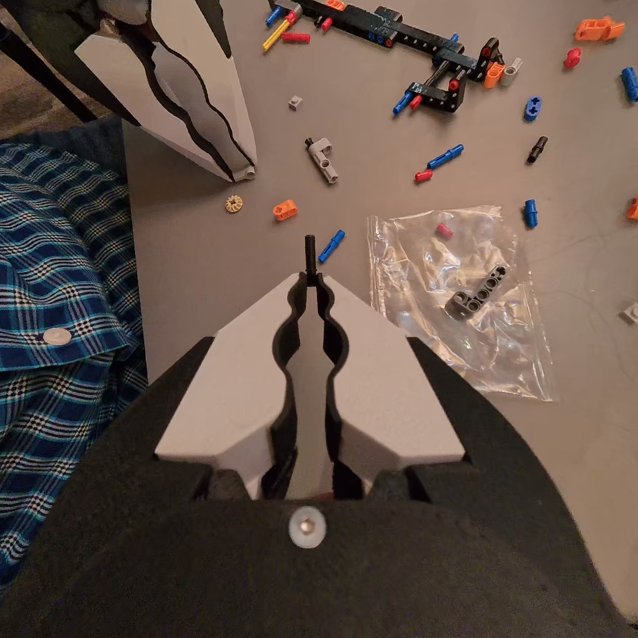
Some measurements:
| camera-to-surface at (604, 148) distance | 7.5 inches |
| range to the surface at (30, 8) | 5.4 inches |
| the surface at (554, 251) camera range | 7.2 inches |
